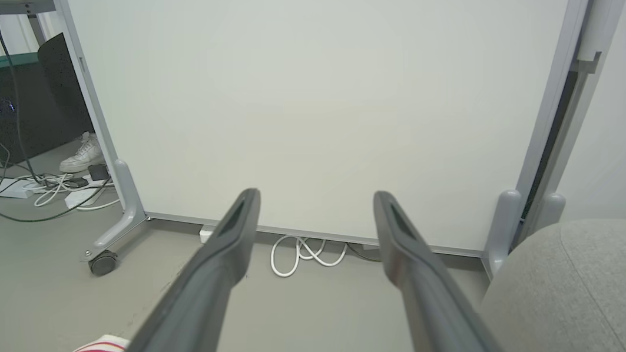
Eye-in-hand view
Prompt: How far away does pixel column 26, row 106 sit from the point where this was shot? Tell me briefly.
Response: From the lens, pixel column 26, row 106 is about 143.7 centimeters away.

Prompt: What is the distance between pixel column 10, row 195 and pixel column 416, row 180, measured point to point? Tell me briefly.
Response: Measured point to point, pixel column 10, row 195 and pixel column 416, row 180 are 153.8 centimeters apart.

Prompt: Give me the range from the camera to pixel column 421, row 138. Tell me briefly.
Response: Pixel column 421, row 138 is at a depth of 56.5 centimeters.

